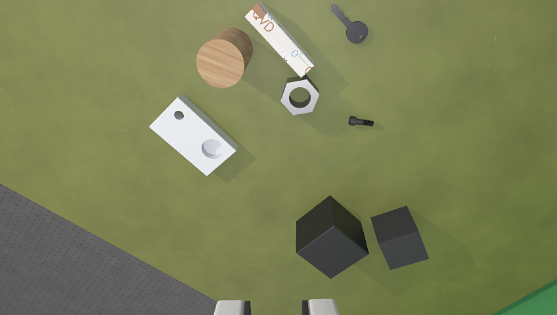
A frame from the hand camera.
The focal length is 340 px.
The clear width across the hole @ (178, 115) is 1.0 cm.
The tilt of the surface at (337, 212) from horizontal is 90 deg.
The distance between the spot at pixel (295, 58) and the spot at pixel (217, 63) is 7.2 cm.
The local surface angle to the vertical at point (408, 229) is 0 deg.
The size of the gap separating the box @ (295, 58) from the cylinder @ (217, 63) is 1.3 cm.
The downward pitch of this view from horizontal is 61 deg.
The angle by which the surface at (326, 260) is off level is 0 deg.
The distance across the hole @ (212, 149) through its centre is 2.3 cm.
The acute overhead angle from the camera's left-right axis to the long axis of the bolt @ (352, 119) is 7 deg.
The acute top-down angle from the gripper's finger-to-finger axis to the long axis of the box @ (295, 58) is 46 deg.
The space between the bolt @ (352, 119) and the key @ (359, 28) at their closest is 6.9 cm.
